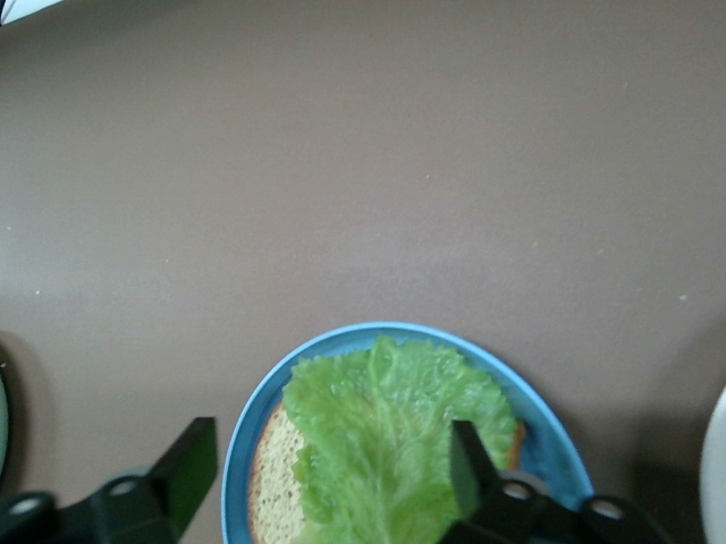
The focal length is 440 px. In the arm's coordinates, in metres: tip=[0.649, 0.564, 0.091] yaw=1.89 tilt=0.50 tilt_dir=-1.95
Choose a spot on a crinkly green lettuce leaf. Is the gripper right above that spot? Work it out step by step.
Crinkly green lettuce leaf: at (374, 410)
Spot straight below the gripper: (387, 415)
Error right in the image ~ -0.006 m
Error up in the image ~ 0.002 m
Image right, in the arm's axes = (cos(yaw), sin(yaw)) = (cos(1.89), sin(1.89)) = (-0.314, 0.949)
Image up, in the arm's axes = (-sin(yaw), cos(yaw)) = (-0.949, -0.314)
Move = error right * image right + error up * image up = -0.006 * (-0.314, 0.949) + 0.002 * (-0.949, -0.314) = (0.000, -0.006) m
New position = tip + move = (0.649, 0.564) + (0.000, -0.006) = (0.649, 0.558) m
Length of the move = sqrt(0.000**2 + (-0.006)**2) = 0.006 m
Lined up (within 0.02 m)? 0.006 < 0.02, so yes
